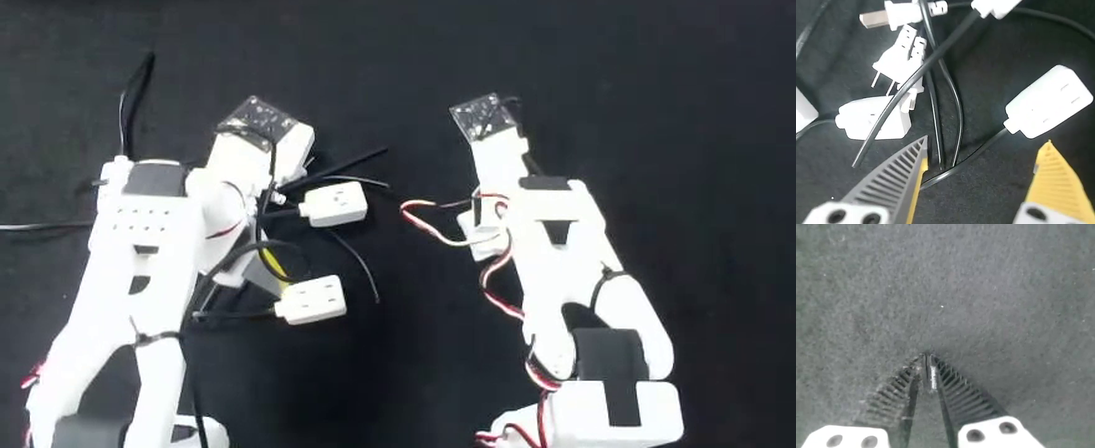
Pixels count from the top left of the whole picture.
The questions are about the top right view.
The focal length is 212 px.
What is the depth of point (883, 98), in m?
0.15
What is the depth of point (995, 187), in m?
0.19
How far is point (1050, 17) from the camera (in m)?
0.14
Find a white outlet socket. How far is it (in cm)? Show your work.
Location: (1051, 109)
Endpoints: (1029, 86), (1059, 124)
Size in pixels = sqrt((1059 - 1029)^2 + (124 - 86)^2) = 48 px
Actual size: about 3.3 cm
Depth = focal length * actual size / size in pixels = 212 * 3.3 / 48 = 14.6 cm
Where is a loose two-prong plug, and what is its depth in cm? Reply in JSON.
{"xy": [896, 63], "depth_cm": 14.8}
